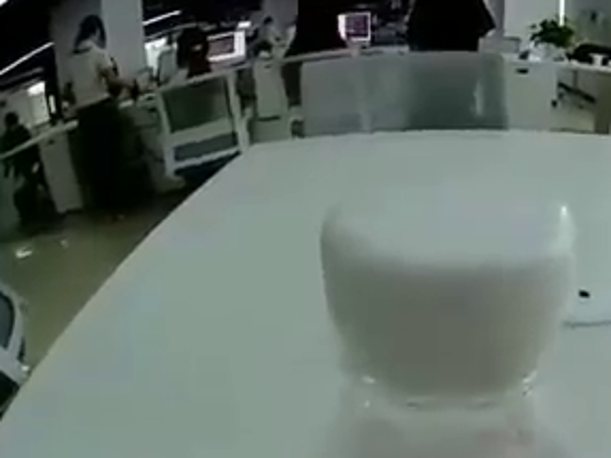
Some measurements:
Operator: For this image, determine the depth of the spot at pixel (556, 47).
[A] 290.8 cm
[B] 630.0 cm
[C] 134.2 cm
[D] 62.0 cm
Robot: A
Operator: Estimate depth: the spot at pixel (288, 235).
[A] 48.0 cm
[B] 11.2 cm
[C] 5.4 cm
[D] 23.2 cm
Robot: A
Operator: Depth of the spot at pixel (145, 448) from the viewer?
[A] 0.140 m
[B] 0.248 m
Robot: B
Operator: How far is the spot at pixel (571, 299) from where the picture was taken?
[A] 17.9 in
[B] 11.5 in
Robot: B
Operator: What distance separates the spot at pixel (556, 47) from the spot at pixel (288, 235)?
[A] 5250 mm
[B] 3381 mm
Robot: B
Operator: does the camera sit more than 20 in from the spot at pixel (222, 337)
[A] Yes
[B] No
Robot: B
